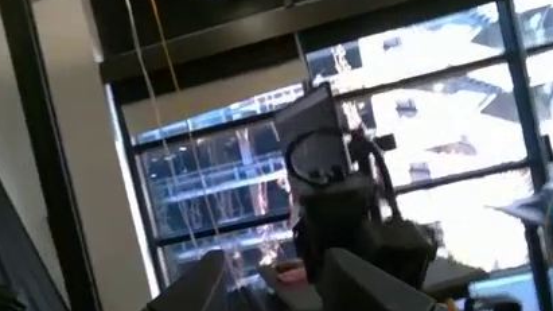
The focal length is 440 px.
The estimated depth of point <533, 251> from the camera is 8 feet.
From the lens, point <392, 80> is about 12 feet away.
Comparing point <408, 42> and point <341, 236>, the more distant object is point <408, 42>.
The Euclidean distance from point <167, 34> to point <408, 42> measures 6 feet.
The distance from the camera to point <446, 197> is 11 feet.
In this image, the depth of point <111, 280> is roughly 11 feet.
